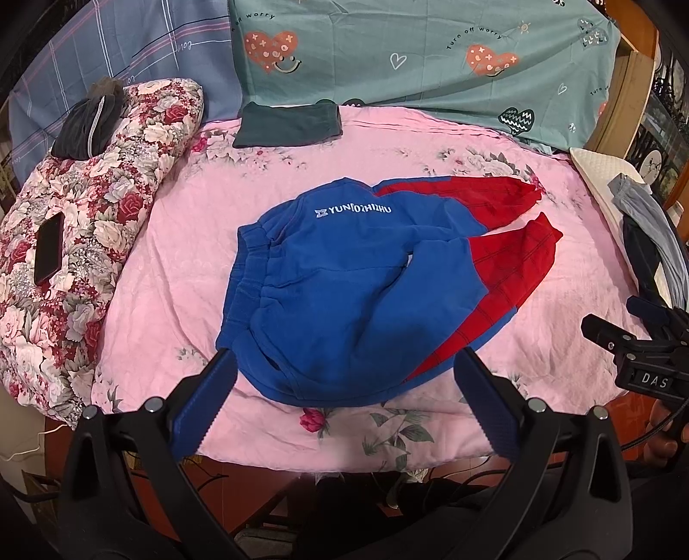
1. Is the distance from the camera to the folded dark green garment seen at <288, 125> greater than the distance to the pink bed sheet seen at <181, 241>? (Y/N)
Y
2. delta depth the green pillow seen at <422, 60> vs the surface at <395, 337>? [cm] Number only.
22.1
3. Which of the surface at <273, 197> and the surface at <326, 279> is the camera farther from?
surface at <273, 197>
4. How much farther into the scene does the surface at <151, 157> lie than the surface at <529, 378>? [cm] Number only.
14.4
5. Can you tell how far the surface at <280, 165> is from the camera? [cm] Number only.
50.8
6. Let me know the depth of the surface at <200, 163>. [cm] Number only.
51.3
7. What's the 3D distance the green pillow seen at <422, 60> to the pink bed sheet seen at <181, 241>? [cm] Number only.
71.5
